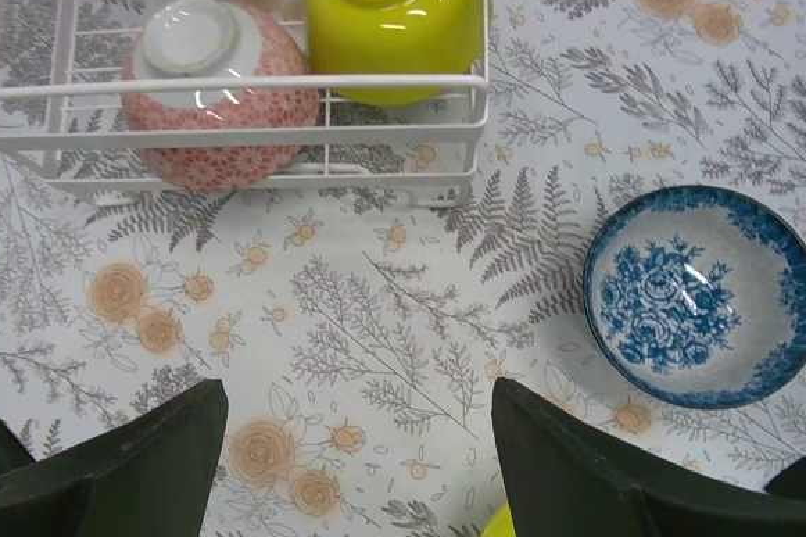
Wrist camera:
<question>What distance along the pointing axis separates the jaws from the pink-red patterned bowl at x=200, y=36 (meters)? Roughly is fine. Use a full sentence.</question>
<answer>Depth-wise, along the approach, the pink-red patterned bowl at x=200, y=36 lies in front of the fingers by 0.20 meters.</answer>
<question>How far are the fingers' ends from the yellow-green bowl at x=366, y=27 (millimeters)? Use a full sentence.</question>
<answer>Measured at the fingertips, my distance to the yellow-green bowl at x=366, y=27 is 213 millimeters.</answer>
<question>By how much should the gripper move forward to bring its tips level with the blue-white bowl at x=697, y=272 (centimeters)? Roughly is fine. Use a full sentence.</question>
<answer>Along the gripper's pointing direction, the blue-white bowl at x=697, y=272 lies ahead of the fingertips by 15 centimeters.</answer>
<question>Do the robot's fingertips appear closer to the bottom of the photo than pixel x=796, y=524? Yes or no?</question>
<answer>No.</answer>
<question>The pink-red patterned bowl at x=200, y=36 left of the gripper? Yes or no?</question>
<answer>yes</answer>
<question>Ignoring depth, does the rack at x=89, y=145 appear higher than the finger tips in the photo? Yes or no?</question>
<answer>Yes.</answer>
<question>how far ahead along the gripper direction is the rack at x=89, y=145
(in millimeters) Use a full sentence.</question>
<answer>The along-axis distance from the fingertips to the rack at x=89, y=145 works out to 162 millimeters.</answer>
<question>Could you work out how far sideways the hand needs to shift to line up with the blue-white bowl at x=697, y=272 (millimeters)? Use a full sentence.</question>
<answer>To be in line with the blue-white bowl at x=697, y=272, the fingertips should slide 199 millimeters to the right.</answer>
